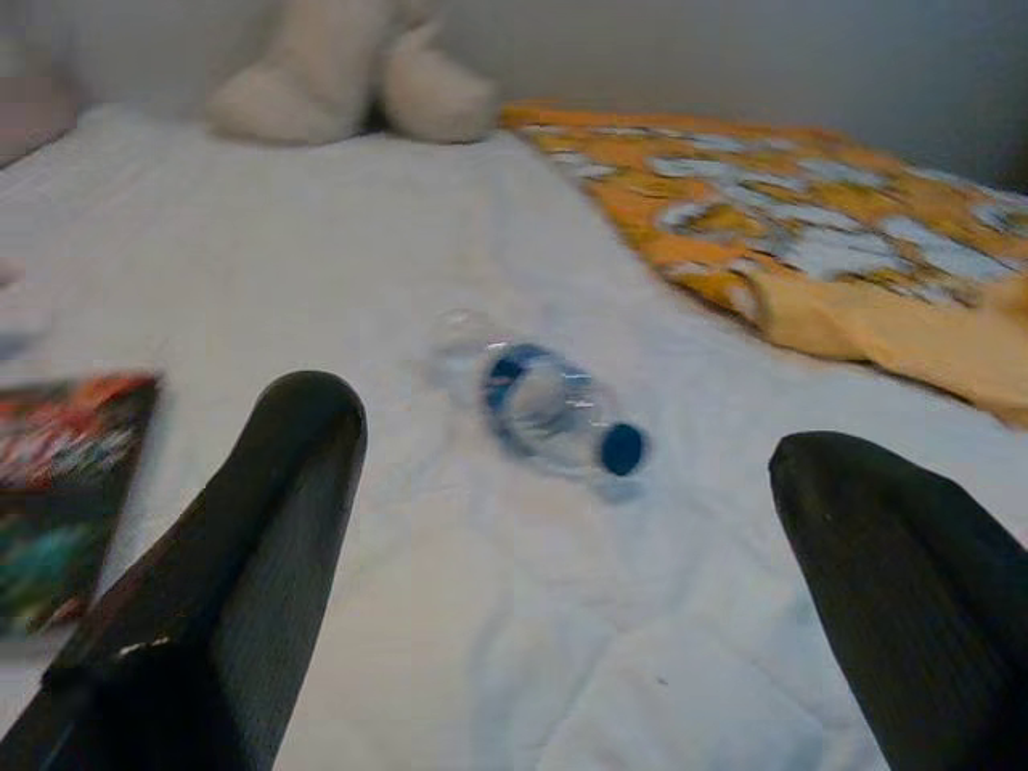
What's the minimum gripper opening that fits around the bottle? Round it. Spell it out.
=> seven centimetres
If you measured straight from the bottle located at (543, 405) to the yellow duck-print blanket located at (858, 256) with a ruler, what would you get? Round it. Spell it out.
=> fifty-six centimetres
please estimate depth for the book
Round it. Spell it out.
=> thirty-nine centimetres
